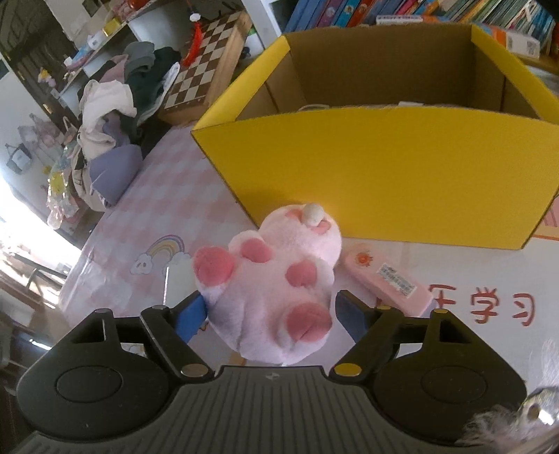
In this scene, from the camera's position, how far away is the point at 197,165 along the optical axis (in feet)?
1.179

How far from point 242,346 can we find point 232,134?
117 mm

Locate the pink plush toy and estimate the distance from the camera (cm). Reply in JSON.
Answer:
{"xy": [275, 290], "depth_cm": 11.7}

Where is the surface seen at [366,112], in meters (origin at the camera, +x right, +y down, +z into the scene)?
(0.044, -0.055, 0.105)

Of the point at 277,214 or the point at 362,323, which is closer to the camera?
the point at 362,323

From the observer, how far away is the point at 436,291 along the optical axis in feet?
0.505

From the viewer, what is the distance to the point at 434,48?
191 millimetres

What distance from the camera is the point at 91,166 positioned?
419mm

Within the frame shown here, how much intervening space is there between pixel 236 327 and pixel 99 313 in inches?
2.44

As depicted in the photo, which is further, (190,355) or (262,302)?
(262,302)

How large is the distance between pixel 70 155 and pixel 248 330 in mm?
982

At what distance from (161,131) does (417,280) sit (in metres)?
0.529

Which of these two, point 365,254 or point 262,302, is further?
point 365,254

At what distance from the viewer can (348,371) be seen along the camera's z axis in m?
0.056

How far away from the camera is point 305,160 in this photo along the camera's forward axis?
0.146m

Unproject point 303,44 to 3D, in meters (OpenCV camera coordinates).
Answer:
(0.040, -0.225, 0.254)

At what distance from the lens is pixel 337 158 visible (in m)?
0.136

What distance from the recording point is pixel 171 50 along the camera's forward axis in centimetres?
52.3
